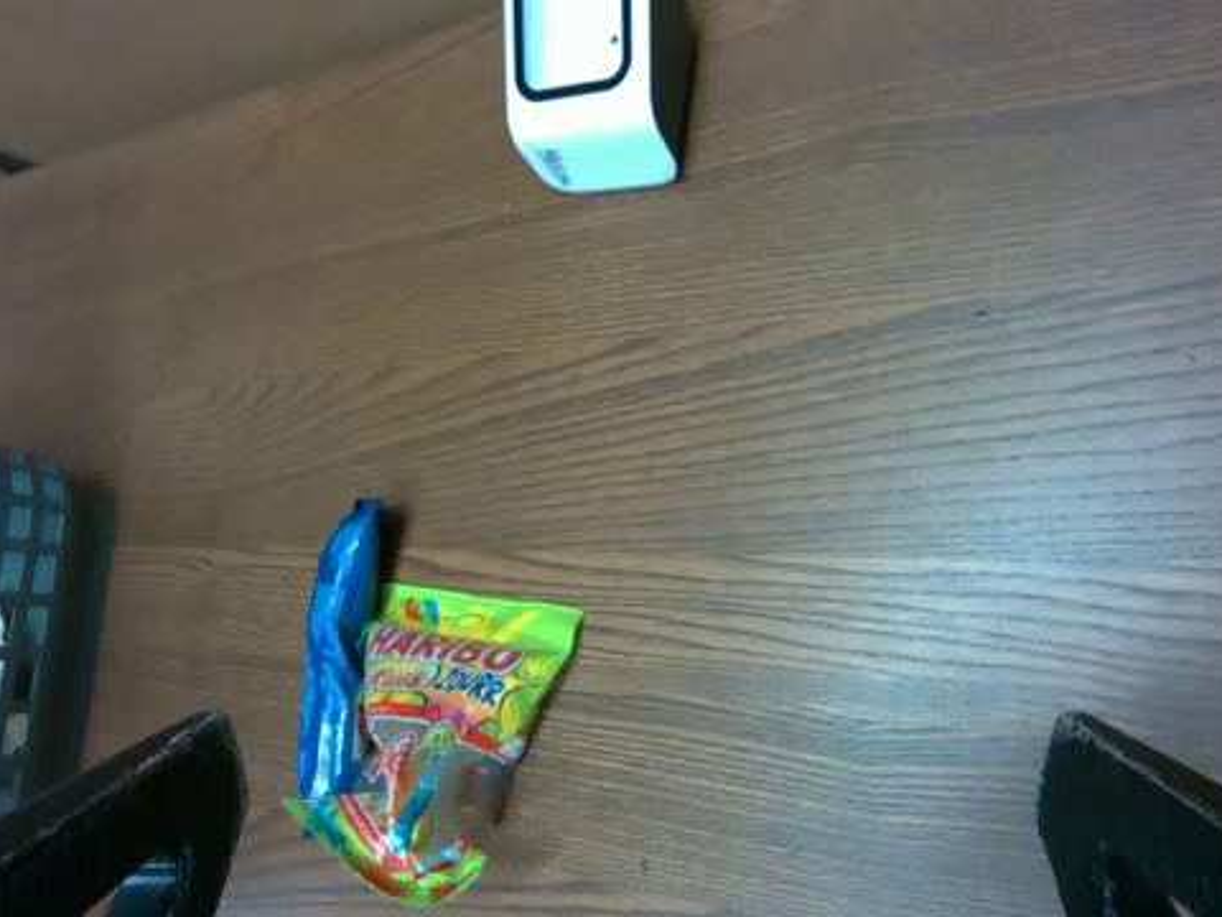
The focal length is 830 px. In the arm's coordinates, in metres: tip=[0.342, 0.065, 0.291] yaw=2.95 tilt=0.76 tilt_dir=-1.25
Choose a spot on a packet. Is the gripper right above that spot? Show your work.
Packet: pixel (467, 650)
Going straight down, the gripper lands at: (931, 672)
Gap right in the picture ≈ -0.232 m
Gap up in the picture ≈ 0.008 m
Picture right, in the arm's axes = (cos(yaw), sin(yaw)) = (cos(2.95), sin(2.95)) = (-0.982, 0.190)
Picture up, in the arm's axes = (-sin(yaw), cos(yaw)) = (-0.190, -0.982)
Move = gap right * picture right + gap up * picture up = -0.232 * (-0.982, 0.190) + 0.008 * (-0.190, -0.982) = (0.226, -0.052) m
New position = tip + move = (0.342, 0.065) + (0.226, -0.052) = (0.568, 0.013) m
Length of the move = sqrt(0.226^2 + (-0.052)^2) = 0.232 m
Lined up (within 0.02 m)? 0.232 >= 0.02, so no
